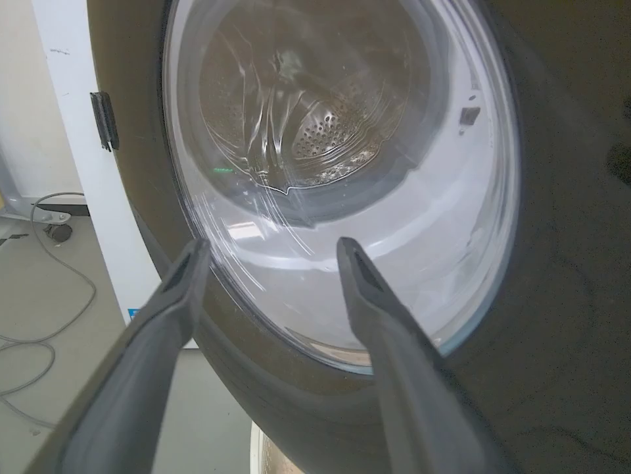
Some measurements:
**Question:** farther from camera: the spot at (188, 438) than the spot at (196, 357)? Reply YES or NO.
**Answer:** NO

**Question:** For this image, determine the depth of the spot at (128, 277). In inches, please. Leave out the unit.
**Answer:** 19.3

**Question:** How long would a straight line from the spot at (128, 277) to the spot at (40, 413) be in inches? Leave out the unit.
**Answer:** 11.8

**Question:** Does the spot at (3, 34) lie beyond 10 in of the camera? Reply YES or NO.
**Answer:** YES

**Question:** If I drew a straight line from the spot at (3, 34) to the spot at (196, 357), how long would it be in inches? Leave out the unit.
**Answer:** 35.8

**Question:** Which is further into the scene, the spot at (40, 413) or the spot at (70, 363)?
**Answer:** spot at (70, 363)

**Question:** dist the spot at (188, 438) to the spot at (30, 394) in inches? Leave out the unit.
**Answer:** 12.3

**Question:** how far away is the spot at (30, 394) from the camera in this shot
In inches, please. Leave out the unit.
**Answer:** 20.5

